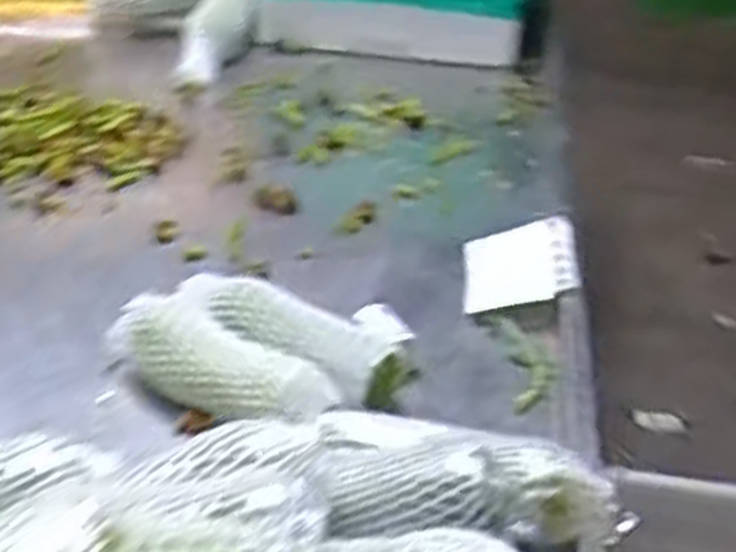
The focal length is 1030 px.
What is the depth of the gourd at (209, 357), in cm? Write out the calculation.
Edge pixels: (128, 302), (339, 406)
Real size ≈ 20.3 cm
Size in the image = sqrt((339 - 128)^2 + (406 - 302)^2) = 235 px
Distance from the camera = focal length * real size / size in the image = 1030 * 20.3 / 235 = 89.0 cm
